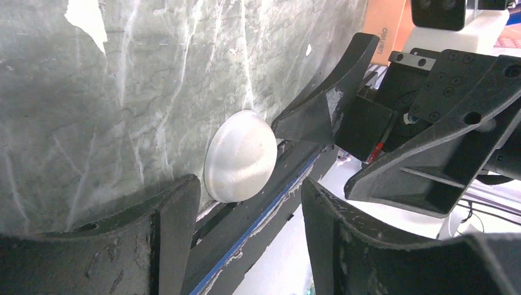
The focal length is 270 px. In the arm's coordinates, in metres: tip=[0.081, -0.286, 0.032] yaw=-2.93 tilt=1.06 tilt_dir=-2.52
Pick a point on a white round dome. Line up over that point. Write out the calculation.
White round dome: at (241, 155)
Going straight down, the gripper lands at: (230, 172)
Gap right in the picture ≈ 0.009 m
Gap up in the picture ≈ 0.008 m
Picture right, in the arm's axes = (cos(yaw), sin(yaw)) = (cos(-2.93), sin(-2.93)) = (-0.978, -0.210)
Picture up, in the arm's axes = (-sin(yaw), cos(yaw)) = (0.210, -0.978)
Move = gap right · picture right + gap up · picture up = 0.009 · (-0.978, -0.210) + 0.008 · (0.210, -0.978) = (-0.007, -0.010) m
Goal = tip + move = (0.081, -0.286) + (-0.007, -0.010) = (0.074, -0.296) m
Distance to move = √((-0.007)² + (-0.010)²) = 0.012 m
Lined up before moving (within 0.02 m)? 0.012 < 0.02, so yes
